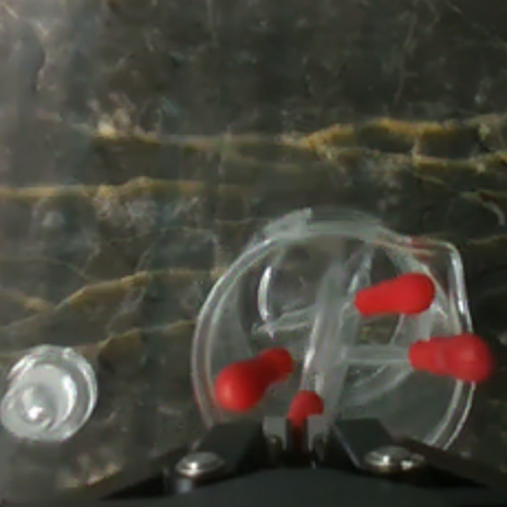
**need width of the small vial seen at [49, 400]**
approximately 4 cm

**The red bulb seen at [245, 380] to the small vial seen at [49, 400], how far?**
approximately 14 cm

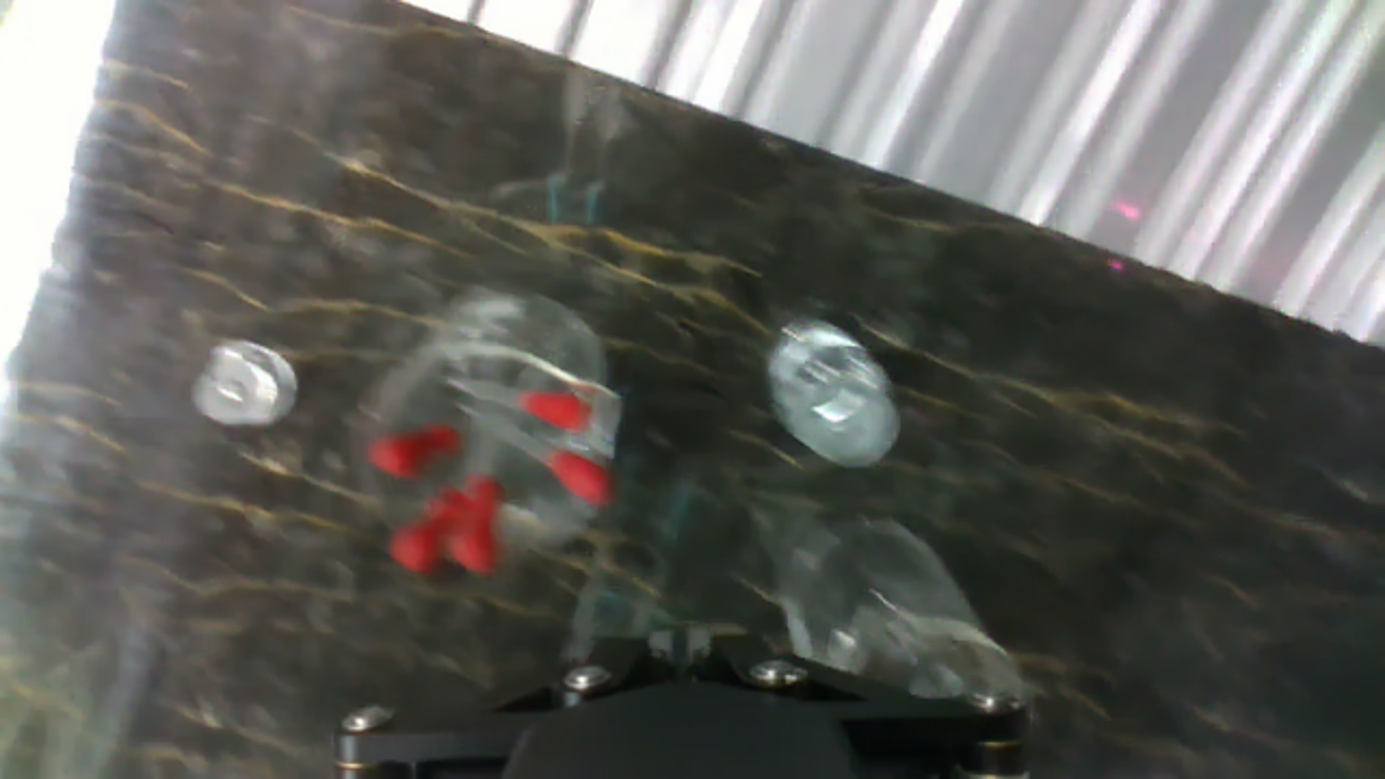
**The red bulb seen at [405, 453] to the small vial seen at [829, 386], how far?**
approximately 21 cm

